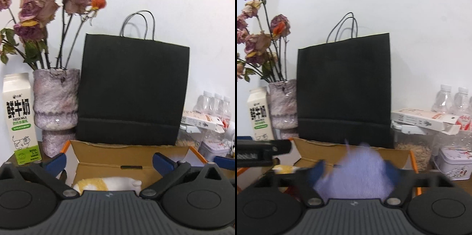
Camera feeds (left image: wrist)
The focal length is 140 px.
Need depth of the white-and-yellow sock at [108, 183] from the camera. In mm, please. 208 millimetres.
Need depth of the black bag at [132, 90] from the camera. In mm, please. 293 millimetres.
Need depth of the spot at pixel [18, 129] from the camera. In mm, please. 254 millimetres.
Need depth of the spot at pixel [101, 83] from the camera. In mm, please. 287 millimetres.
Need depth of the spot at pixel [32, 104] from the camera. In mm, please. 279 millimetres.
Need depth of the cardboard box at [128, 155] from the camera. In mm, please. 325 millimetres.
